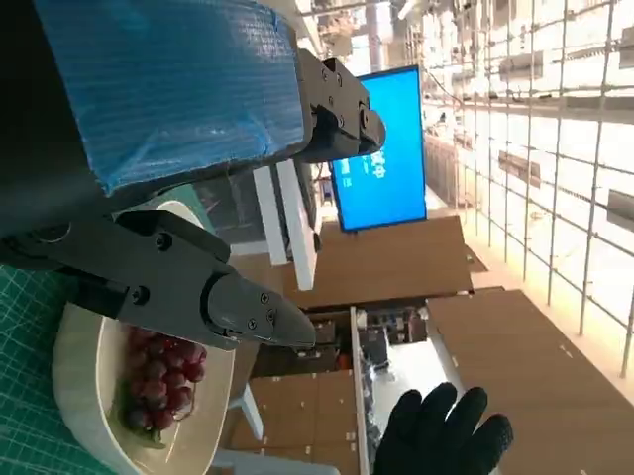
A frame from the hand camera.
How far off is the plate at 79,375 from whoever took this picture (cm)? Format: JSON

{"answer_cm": 23.9}

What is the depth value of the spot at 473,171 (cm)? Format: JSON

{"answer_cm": 508.9}

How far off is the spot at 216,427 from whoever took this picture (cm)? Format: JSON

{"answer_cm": 40.0}

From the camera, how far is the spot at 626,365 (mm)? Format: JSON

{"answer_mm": 3014}

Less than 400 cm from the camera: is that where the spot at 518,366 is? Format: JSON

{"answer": true}

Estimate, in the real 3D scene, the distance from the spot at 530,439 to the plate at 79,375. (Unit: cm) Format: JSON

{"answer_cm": 252.2}

